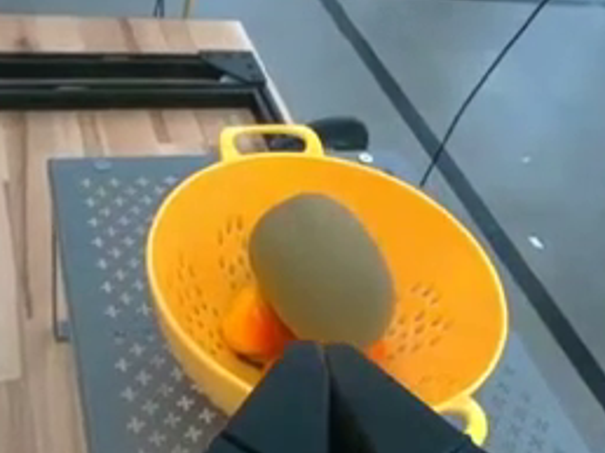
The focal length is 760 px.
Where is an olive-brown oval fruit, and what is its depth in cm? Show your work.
Position in the image: (324, 273)
Edges: (264, 214), (383, 333)
Size in pixels = sqrt((383 - 264)^2 + (333 - 214)^2) = 168 px
Real size ≈ 7.1 cm
Distance from the camera = focal length * real size / size in pixels = 760 * 7.1 / 168 = 32.1 cm
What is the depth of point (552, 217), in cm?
224.8
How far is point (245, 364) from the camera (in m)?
0.34
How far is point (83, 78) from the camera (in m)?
0.77
